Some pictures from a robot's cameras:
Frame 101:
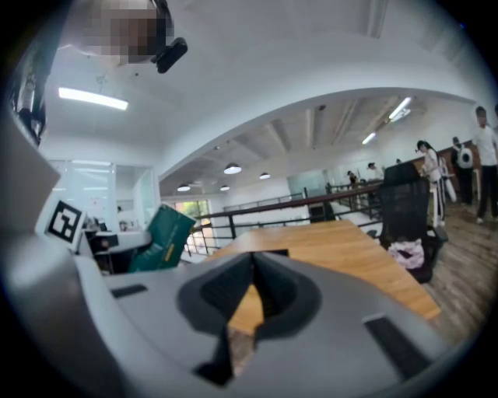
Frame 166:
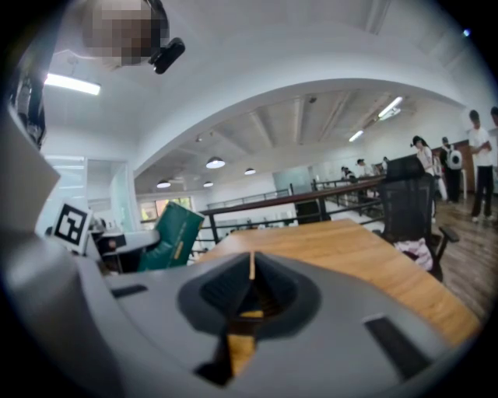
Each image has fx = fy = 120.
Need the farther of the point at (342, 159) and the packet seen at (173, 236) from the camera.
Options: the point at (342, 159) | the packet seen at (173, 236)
the point at (342, 159)
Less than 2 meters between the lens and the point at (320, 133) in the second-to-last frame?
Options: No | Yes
No
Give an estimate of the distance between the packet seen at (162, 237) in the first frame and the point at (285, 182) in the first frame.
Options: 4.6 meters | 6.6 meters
6.6 meters
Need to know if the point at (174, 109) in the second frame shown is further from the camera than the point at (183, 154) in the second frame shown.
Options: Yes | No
No
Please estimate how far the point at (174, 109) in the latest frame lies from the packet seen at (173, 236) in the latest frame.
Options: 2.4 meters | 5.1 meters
2.4 meters
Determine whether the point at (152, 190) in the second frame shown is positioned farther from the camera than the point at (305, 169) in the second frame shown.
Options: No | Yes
No
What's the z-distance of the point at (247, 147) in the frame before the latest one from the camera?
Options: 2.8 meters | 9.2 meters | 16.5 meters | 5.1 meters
5.1 meters
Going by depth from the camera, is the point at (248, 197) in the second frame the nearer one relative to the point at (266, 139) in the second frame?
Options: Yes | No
No
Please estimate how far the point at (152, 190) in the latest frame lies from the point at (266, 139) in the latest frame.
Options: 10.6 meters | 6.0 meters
6.0 meters
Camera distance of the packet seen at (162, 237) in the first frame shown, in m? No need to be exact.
0.2 meters
